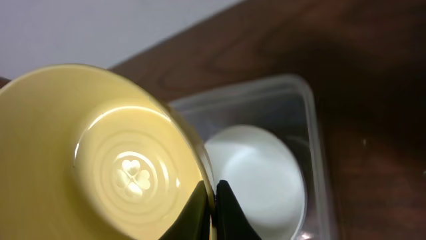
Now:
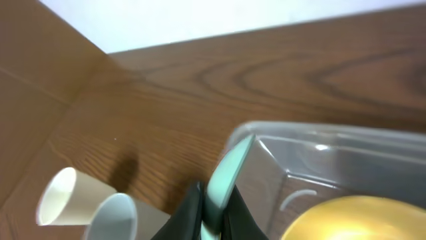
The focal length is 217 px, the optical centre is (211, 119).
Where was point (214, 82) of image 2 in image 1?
[145, 90]
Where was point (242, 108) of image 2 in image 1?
[167, 103]
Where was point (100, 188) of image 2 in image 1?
hidden
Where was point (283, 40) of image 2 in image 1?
[183, 41]
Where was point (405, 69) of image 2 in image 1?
[254, 41]
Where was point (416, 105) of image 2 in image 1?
[262, 64]
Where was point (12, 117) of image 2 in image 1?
out of view
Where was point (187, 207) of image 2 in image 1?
on the gripper
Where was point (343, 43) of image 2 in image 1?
[219, 33]
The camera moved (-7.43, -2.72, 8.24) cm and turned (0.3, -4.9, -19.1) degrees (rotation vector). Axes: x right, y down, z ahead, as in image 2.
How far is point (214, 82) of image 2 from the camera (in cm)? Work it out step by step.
Match in image 1: (145, 90)
Lens distortion: small
Without the rotation = (145, 90) rotated by (-0.3, 4.9, 19.1) degrees = (177, 75)
Parallax in x = 177 − 214 = -37 px
Pixels from centre = 177 − 211 = -34 px
Depth = (focal length × move right − pixels from centre × move ahead) / parallax = (217 × (-7.43) − (-34) × 8.24) / (-37) = (-1612.31 − (-280.16)) / (-37) = -1332.15 / (-37) = 36.0 cm
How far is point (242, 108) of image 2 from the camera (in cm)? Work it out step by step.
Match in image 1: (167, 103)
Lens distortion: small
Without the rotation = (167, 103) rotated by (-0.3, 4.9, 19.1) degrees = (193, 94)
Parallax in x = 193 − 242 = -49 px
Pixels from centre = 193 − 211 = -18 px
Depth = (focal length × move right − pixels from centre × move ahead) / parallax = (217 × (-7.43) − (-18) × 8.24) / (-49) = (-1612.31 − (-148.32)) / (-49) = -1463.99 / (-49) = 29.9 cm
